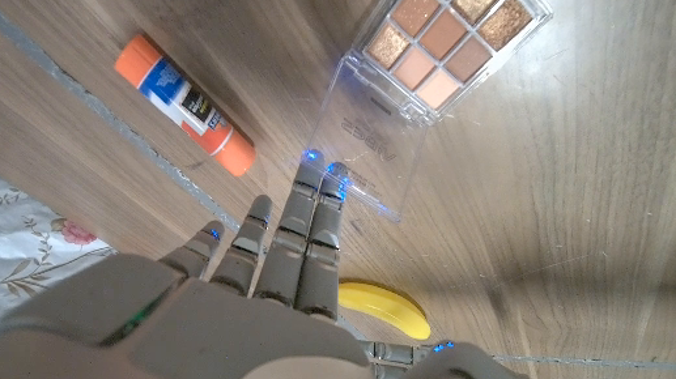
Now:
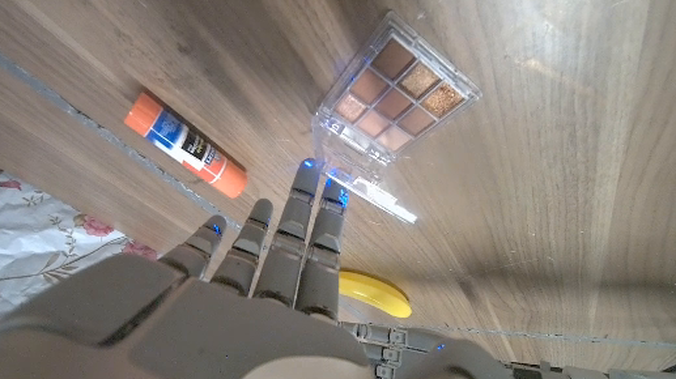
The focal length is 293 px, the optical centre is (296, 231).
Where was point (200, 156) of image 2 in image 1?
[203, 117]
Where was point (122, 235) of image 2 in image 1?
[105, 246]
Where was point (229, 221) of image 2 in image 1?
[228, 221]
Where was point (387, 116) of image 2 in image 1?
[433, 55]
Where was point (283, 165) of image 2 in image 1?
[298, 136]
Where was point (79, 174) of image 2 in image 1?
[60, 163]
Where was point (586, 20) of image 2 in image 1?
out of view
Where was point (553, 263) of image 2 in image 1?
[606, 260]
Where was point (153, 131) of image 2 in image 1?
[149, 80]
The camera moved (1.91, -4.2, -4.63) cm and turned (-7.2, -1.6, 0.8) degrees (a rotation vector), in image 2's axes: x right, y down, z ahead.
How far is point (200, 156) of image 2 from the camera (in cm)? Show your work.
Match in image 1: (203, 117)
Lens distortion: small, but non-square pixels can throw off triangulation
Depth by eye ≈ 24.7 cm
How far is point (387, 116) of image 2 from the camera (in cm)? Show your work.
Match in image 1: (433, 55)
Lens distortion: small, but non-square pixels can throw off triangulation
Depth by eye ≈ 19.4 cm
